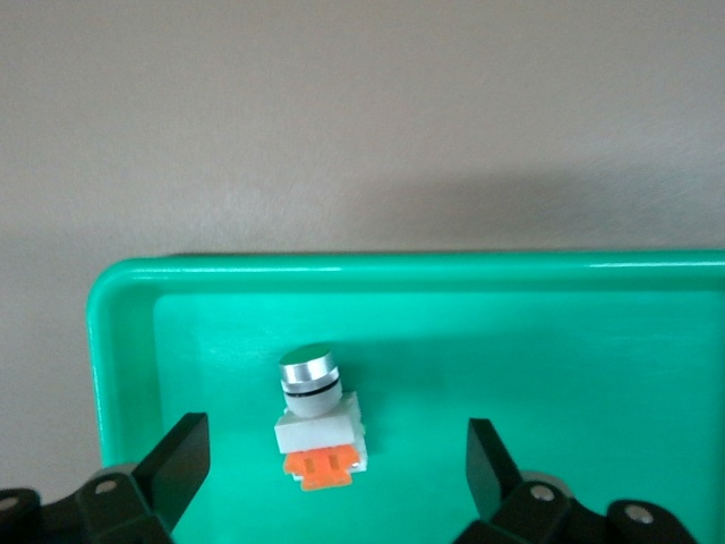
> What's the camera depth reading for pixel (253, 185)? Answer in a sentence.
That's 22.0 cm.
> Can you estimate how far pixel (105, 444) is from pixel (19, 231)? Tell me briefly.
Just about 12.3 cm.
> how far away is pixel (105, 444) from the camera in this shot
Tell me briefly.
Around 21.6 cm.
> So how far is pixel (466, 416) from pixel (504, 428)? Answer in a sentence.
That's roughly 2.1 cm.
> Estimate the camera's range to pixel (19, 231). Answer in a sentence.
I'd say 23.3 cm.
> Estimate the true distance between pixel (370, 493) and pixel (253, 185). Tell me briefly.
Roughly 17.5 cm.
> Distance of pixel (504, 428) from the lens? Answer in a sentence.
That's 22.6 cm.
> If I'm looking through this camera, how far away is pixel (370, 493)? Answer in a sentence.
It's roughly 23.8 cm from the lens.
